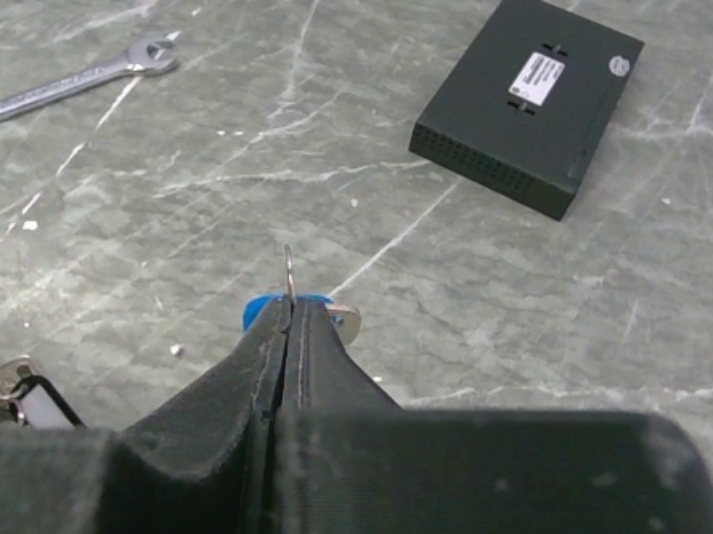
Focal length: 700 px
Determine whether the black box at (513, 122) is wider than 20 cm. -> No
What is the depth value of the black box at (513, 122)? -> 41.5 cm
